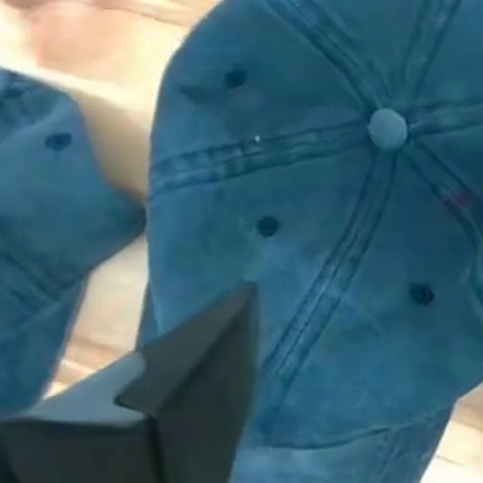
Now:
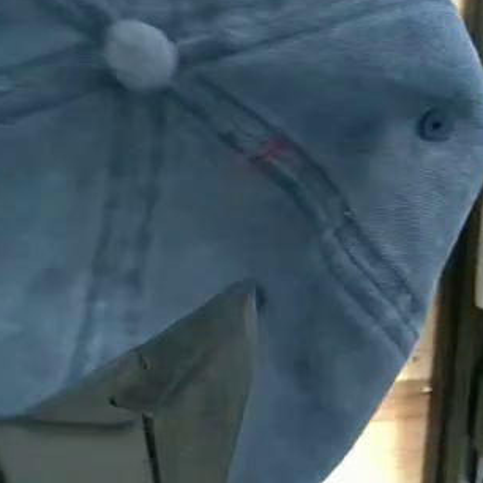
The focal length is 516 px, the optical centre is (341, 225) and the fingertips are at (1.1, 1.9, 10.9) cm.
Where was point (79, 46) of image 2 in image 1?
[357, 121]
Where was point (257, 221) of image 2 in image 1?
[440, 243]
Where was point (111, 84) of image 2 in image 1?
[368, 144]
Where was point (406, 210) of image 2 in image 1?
out of view
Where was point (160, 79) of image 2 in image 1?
[396, 144]
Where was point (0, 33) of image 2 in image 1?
[320, 110]
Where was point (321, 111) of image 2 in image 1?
out of view
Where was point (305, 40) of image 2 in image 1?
out of view
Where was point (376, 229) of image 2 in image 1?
out of view
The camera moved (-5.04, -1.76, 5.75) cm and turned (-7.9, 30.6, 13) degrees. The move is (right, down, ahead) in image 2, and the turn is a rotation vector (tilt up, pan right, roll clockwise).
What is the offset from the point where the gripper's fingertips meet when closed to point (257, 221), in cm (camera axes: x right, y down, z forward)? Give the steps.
Match in image 1: (440, 243)
Lens distortion: small
Corrected for the turn = (440, 243) rotated by (7.9, -30.6, -13) degrees = (151, 179)
Parallax in x = 151 - 257 = -106 px
Pixels from centre = 151 - 341 = -190 px
Depth = (focal length · move right - pixels from centre · move ahead) / parallax = (516 · (-5.04) - (-190) · 5.75) / (-106) = (-2600.64 - (-1092.5)) / (-106) = -1508.14 / (-106) = 14.2 cm
Right of the camera = (x - centre x) · depth / focal length = (257 - 341) · 14.2 / 516 = -2.3 cm
Down from the camera = (y - centre y) · depth / focal length = (221 - 225) · 14.2 / 516 = -0.1 cm
From the fingertips = (right, down, depth) - fingertips = (-2.3, -0.1, 14.2) - (1.1, 1.9, 10.9) = (-3.4, -2.0, 3.3) cm
If I closed now, would that point be between the fingertips? no
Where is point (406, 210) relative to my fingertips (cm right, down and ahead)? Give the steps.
Match in image 1: out of view, so can't triangulate
Estimated depth ≈ 13.1 cm
Right of the camera = (x - centre x) · depth / focal length = (406 - 341) · 13.1 / 516 = 1.7 cm
Down from the camera = (y - centre y) · depth / focal length = (210 - 225) · 13.1 / 516 = -0.4 cm
From the fingertips = (right, down, depth) - fingertips = (1.7, -0.4, 13.1) - (1.1, 1.9, 10.9) = (0.6, -2.3, 2.2) cm
If I closed now, would that point be between the fingertips? no
